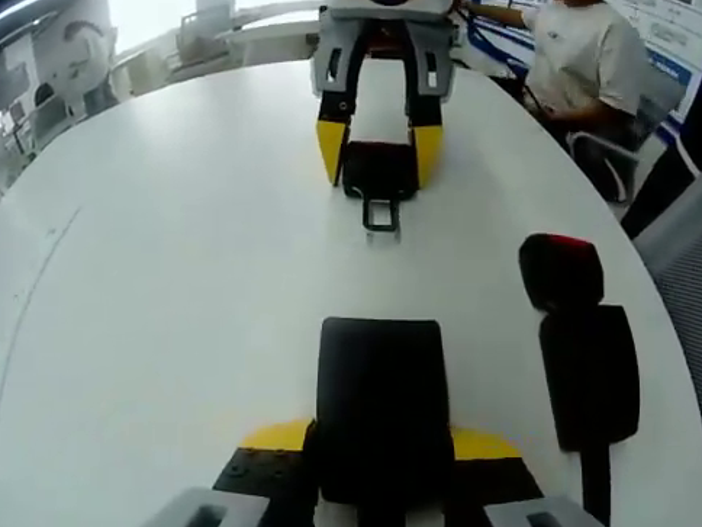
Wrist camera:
The surface at <530, 253> vs the surface at <508, 392>, which is nearer the lens?
It's the surface at <508, 392>.
The surface at <403, 118> vs the surface at <472, 362>, which is nearer the lens?
It's the surface at <472, 362>.
The surface at <150, 211> vs the surface at <299, 256>, which is nearer the lens?
It's the surface at <299, 256>.
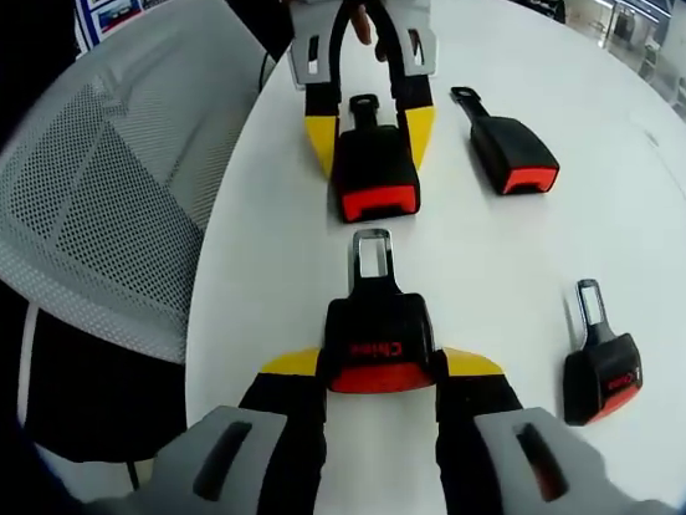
The surface at <271, 76> vs the surface at <428, 316>, which is nearer the lens?
It's the surface at <428, 316>.
The surface at <486, 78> vs the surface at <532, 224>, which is nearer the lens?
It's the surface at <532, 224>.
The surface at <583, 167> vs the surface at <164, 107>, which is nearer the lens?
It's the surface at <583, 167>.
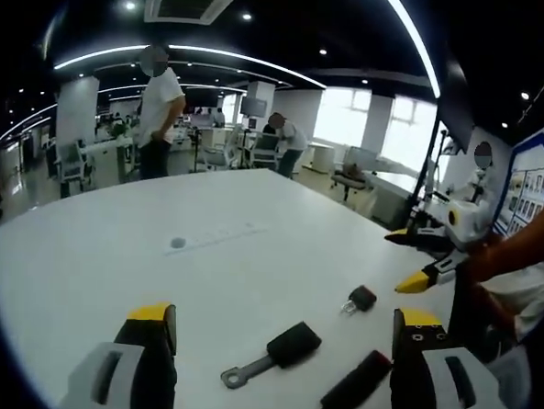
The surface at <329, 53> vs the surface at <378, 278>, which is nearer the lens?
It's the surface at <378, 278>.
The surface at <422, 278> vs the surface at <156, 315>, which is nearer the lens?
It's the surface at <156, 315>.
The surface at <415, 172> vs the surface at <287, 322>, which is nearer the lens?
It's the surface at <287, 322>.
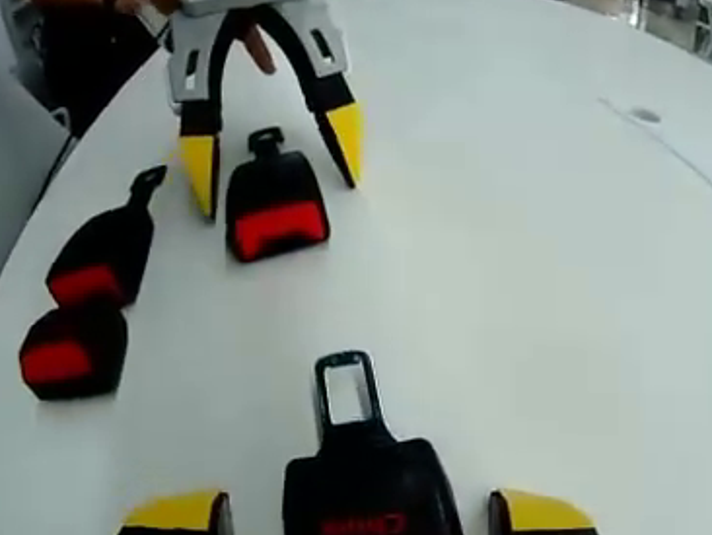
The surface at <321, 216> vs the surface at <179, 463>, which is nearer the lens?
It's the surface at <179, 463>.
The surface at <534, 170> vs the surface at <150, 351>, which is nearer the lens?
It's the surface at <150, 351>.
The surface at <592, 434> vs the surface at <298, 113>, which is nearer the lens?
It's the surface at <592, 434>.
